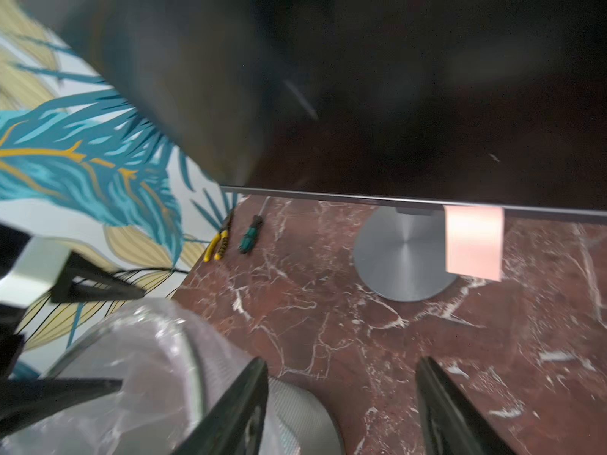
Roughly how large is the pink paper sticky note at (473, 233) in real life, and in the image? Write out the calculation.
Physical size ~ 7.1 cm
Edges: (472, 275), (474, 206)
Size in pixels = sqrt((474 - 472)**2 + (275 - 206)**2) = 69 px
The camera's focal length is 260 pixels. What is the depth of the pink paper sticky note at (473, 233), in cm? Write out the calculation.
Depth = focal length * physical size / size in pixels = 260 * 7.1 / 69 = 26.8 cm
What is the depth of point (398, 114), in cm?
20.1
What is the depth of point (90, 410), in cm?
23.7
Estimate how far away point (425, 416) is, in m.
0.083
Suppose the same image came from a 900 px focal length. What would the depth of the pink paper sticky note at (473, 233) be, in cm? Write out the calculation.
Depth = focal length * physical size / size in pixels = 900 * 7.1 / 69 = 92.6 cm
